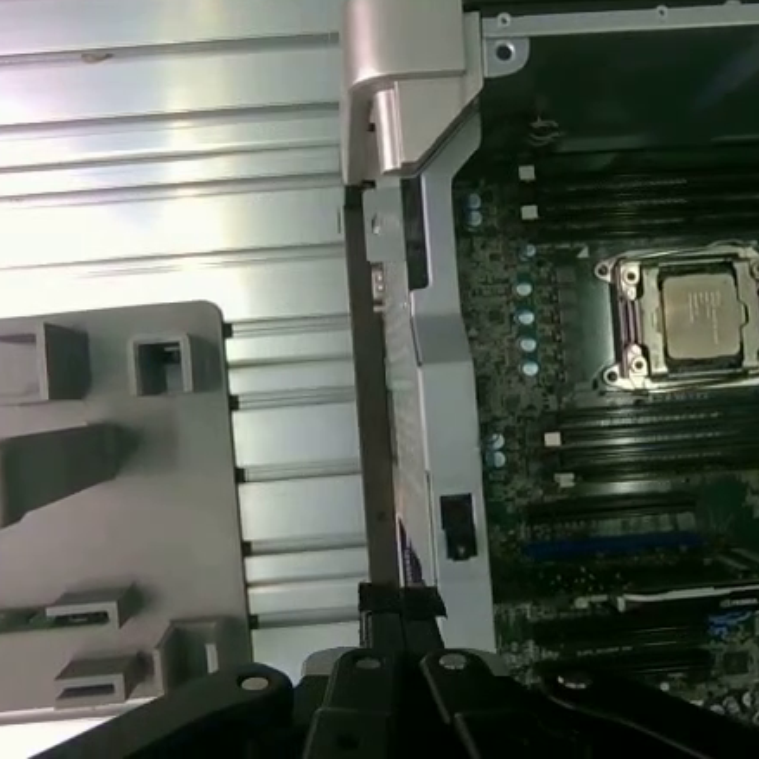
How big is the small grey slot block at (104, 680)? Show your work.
True size ≈ 3.9 cm
Endpoints: (56, 683), (139, 679)
Apparent size = √((139 − 56)² + (683 − 679)²) = 83 px
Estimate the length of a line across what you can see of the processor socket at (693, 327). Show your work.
True size ≈ 7.3 cm
Endpoints: (687, 248), (698, 386)
Apparent size = √((698 − 687)² + (386 − 248)²) = 138 px
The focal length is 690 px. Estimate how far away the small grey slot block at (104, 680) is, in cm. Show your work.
Distance from the camera = focal length × true size / apparent size = 690 × 3.9 / 83 = 32.4 cm
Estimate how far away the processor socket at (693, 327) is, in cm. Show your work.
Distance from the camera = focal length × true size / apparent size = 690 × 7.3 / 138 = 36.5 cm
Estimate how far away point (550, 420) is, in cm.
34.4
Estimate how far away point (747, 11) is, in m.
0.21
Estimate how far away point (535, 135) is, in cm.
33.6
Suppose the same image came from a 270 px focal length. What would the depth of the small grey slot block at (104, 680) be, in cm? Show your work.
Distance from the camera = focal length × true size / apparent size = 270 × 3.9 / 83 = 12.7 cm
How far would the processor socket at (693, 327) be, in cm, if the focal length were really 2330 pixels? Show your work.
Distance from the camera = focal length × true size / apparent size = 2330 × 7.3 / 138 = 123.3 cm
